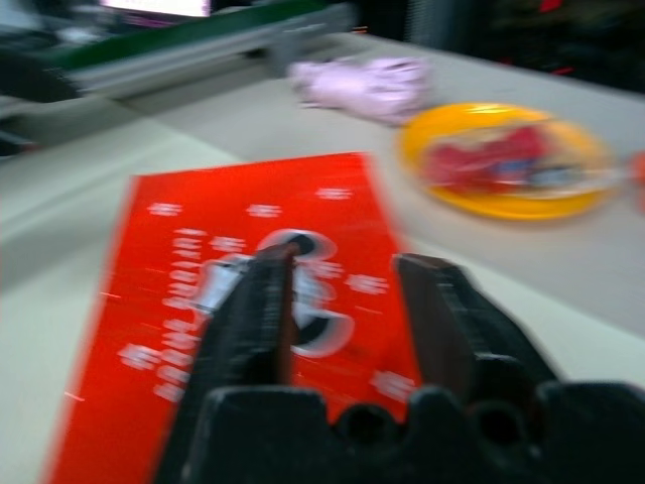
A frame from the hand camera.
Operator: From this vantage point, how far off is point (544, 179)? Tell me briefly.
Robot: Roughly 34 cm from the viewpoint.
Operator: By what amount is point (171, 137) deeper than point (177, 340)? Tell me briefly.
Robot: It's 29 cm farther away.
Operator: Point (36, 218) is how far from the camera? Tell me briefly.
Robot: The depth is 36 cm.
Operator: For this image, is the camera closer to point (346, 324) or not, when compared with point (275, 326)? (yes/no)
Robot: no
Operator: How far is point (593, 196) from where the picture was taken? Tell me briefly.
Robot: 33 cm from the camera.
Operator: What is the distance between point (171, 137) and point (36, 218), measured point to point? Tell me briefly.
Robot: roughly 17 cm
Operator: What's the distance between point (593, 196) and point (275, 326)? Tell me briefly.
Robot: Just about 36 cm.
